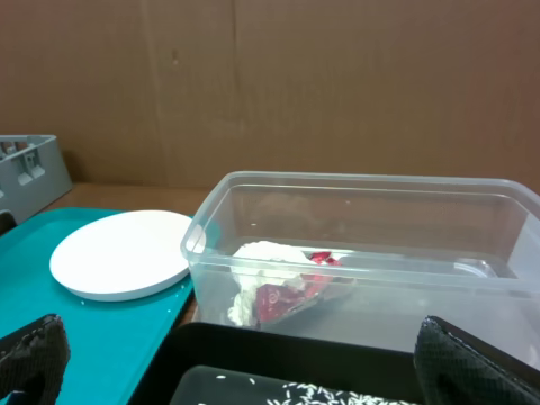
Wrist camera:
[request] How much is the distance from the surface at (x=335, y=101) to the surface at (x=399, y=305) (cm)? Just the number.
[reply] 37.1
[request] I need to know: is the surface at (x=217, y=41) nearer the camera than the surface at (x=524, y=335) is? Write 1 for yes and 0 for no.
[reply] 0
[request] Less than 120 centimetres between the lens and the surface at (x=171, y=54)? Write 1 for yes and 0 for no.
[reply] 1
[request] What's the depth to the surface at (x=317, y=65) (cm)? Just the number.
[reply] 54.5
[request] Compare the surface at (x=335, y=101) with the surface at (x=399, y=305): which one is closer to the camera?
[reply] surface at (x=399, y=305)
